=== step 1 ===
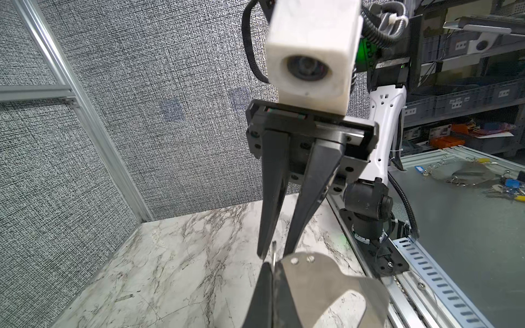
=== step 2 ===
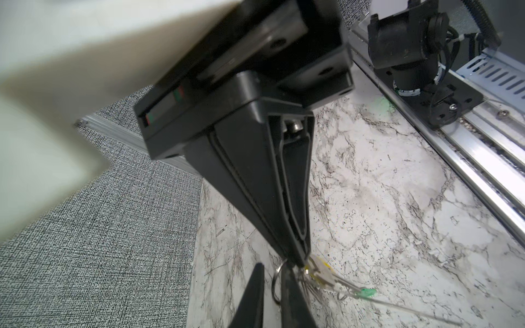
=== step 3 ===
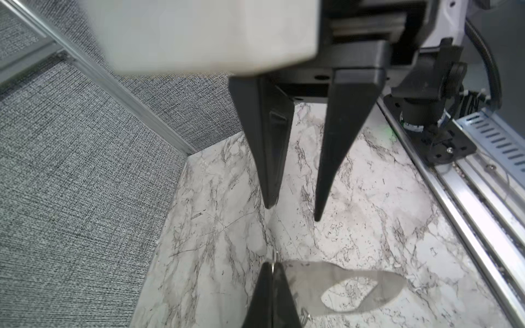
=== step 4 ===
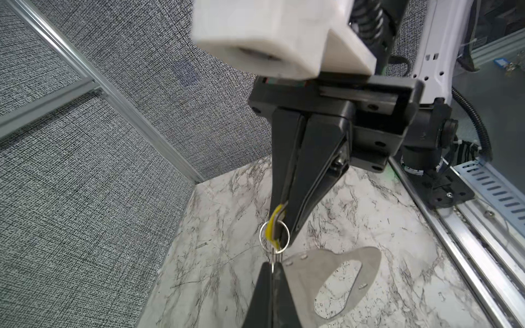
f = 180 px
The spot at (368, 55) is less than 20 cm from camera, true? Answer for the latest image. yes
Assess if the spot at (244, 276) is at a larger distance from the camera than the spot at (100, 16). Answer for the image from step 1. no
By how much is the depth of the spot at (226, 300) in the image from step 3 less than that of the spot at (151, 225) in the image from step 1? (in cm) 31.7 cm
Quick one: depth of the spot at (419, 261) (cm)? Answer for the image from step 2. 25.4 cm
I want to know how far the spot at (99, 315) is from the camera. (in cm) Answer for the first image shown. 41.3 cm
